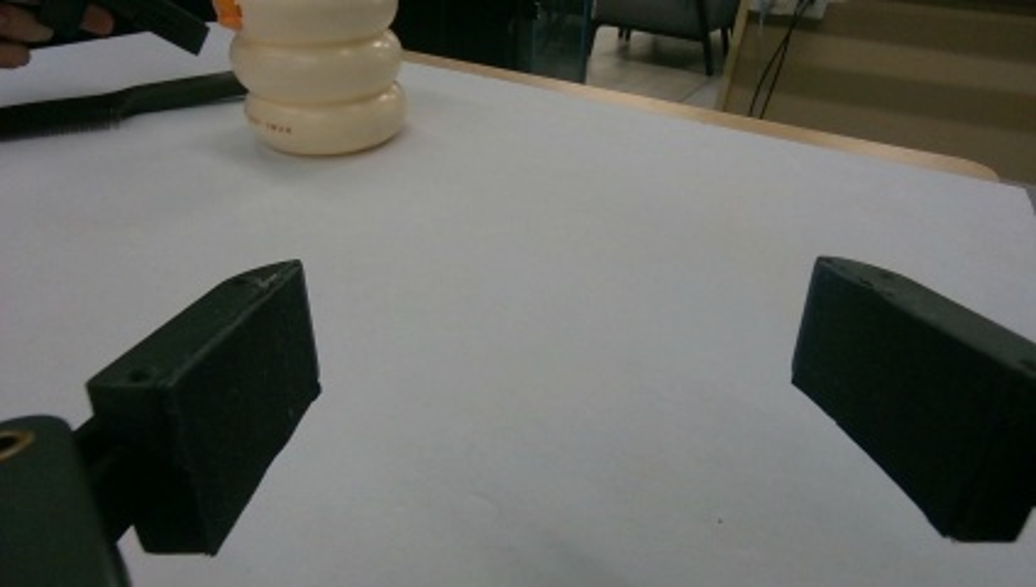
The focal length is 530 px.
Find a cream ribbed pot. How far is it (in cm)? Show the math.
Location: (318, 84)
Edge pixels: (240, 78), (397, 78)
Size in the image = 397 - 240 = 157 px
Physical size ≈ 9.0 cm
Distance from the camera = focal length · physical size / size in the image = 530 · 9.0 / 157 = 30.4 cm
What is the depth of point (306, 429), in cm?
16.8
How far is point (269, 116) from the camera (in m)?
0.32
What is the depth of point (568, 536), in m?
0.14
